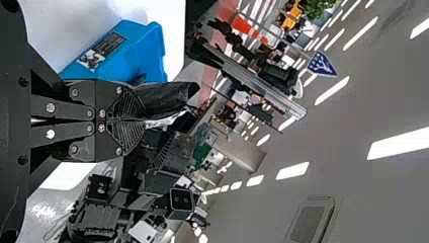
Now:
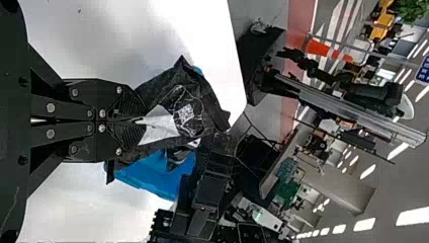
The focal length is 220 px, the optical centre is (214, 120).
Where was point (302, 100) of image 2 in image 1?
[224, 72]
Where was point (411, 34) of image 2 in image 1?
[310, 30]
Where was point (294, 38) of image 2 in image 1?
[224, 11]
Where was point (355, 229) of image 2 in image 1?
[248, 184]
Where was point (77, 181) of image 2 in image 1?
hidden
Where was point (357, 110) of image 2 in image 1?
[266, 86]
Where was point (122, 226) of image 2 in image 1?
[57, 172]
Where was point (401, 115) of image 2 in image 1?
[294, 95]
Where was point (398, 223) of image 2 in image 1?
[277, 178]
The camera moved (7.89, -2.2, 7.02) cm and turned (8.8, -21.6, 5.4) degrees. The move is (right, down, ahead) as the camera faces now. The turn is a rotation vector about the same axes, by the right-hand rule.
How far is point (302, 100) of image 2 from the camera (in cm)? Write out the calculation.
Same point in image 1: (224, 72)
Lens distortion: small
Corrected for the turn = (224, 72) rotated by (-8.8, 21.6, -5.4) degrees = (308, 99)
Parallax in x = 308 − 302 = 6 px, too small to triangulate
Depth ≈ 195.3 cm
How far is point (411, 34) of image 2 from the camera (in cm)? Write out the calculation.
Same point in image 1: (310, 30)
Lens distortion: small
Corrected for the turn = (310, 30) rotated by (-8.8, 21.6, -5.4) degrees = (413, 34)
Parallax in x = 413 − 411 = 2 px, too small to triangulate
Depth ≈ 877.3 cm
